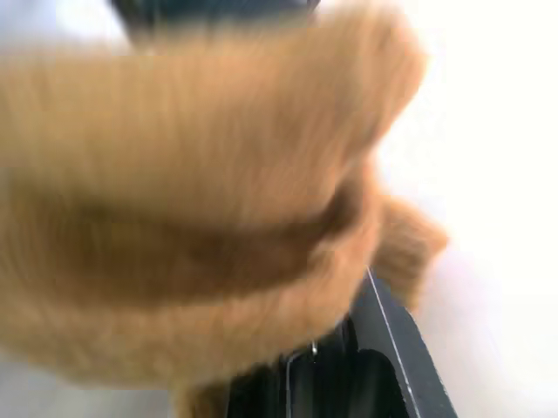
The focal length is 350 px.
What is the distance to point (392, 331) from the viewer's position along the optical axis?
0.063m

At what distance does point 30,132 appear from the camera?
56 millimetres

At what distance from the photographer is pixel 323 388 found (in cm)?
6.2

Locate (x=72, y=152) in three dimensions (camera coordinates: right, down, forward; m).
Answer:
(-0.034, -0.009, 0.057)

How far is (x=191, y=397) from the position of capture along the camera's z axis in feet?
0.233

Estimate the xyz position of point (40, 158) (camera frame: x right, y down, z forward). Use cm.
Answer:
(-3.9, -0.8, 5.7)

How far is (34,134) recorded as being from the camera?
0.184ft

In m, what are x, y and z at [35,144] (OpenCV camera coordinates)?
(-0.040, -0.011, 0.056)

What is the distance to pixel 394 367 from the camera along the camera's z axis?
0.189ft

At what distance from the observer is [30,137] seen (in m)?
0.056

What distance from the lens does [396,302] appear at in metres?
0.068

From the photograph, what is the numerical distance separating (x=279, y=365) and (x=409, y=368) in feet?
0.073

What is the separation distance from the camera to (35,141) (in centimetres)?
5.6
